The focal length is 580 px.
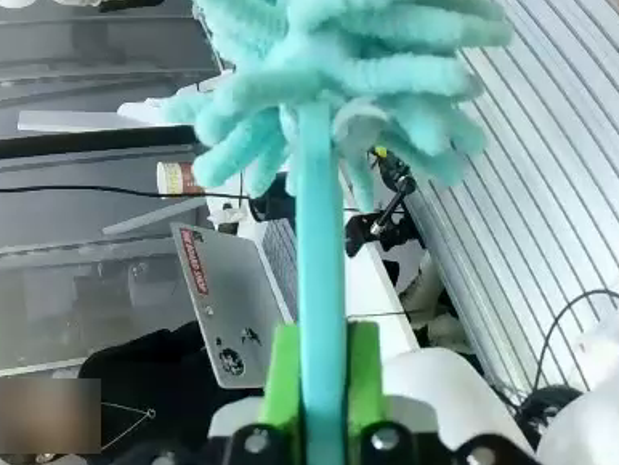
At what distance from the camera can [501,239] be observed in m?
0.568

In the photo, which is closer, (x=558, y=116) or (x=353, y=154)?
(x=353, y=154)

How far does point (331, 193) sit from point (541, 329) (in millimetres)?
481

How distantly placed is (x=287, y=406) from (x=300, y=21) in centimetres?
7.8

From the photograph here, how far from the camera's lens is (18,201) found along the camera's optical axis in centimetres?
319.1

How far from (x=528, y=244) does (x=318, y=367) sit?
18.42 inches

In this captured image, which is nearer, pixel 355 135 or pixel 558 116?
pixel 355 135

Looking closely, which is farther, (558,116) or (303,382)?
(558,116)

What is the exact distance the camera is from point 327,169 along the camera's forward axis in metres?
0.118

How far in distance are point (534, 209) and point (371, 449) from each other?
0.474 meters

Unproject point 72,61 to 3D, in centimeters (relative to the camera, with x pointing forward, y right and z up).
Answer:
(373.5, -166.9, 120.0)

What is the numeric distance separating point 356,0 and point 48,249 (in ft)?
11.218

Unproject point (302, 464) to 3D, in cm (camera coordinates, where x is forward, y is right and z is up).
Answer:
(11.5, -0.2, -4.9)

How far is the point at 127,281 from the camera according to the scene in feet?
10.754

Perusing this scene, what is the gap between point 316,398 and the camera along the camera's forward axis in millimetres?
118

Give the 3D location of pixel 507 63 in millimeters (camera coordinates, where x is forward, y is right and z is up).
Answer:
(509, 187, 159)

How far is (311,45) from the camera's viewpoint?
0.113 meters

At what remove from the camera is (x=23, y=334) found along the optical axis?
9.562 feet

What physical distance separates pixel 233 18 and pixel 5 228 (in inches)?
136.47

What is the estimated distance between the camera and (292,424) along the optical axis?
0.367ft

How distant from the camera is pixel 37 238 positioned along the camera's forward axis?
3161 millimetres
